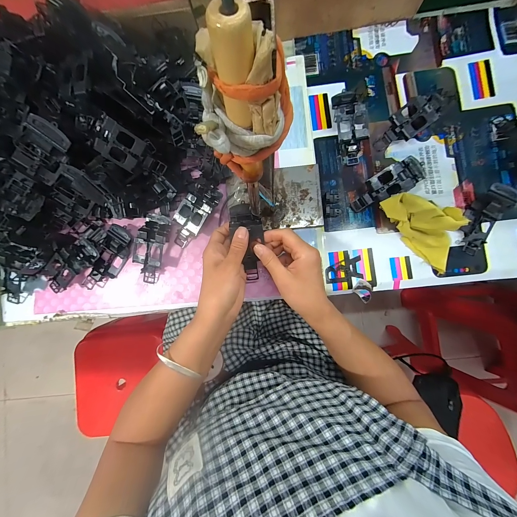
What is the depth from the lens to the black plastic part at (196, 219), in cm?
35.2
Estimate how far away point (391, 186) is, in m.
0.325
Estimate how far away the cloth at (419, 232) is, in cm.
32.3
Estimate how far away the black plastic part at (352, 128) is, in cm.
34.8
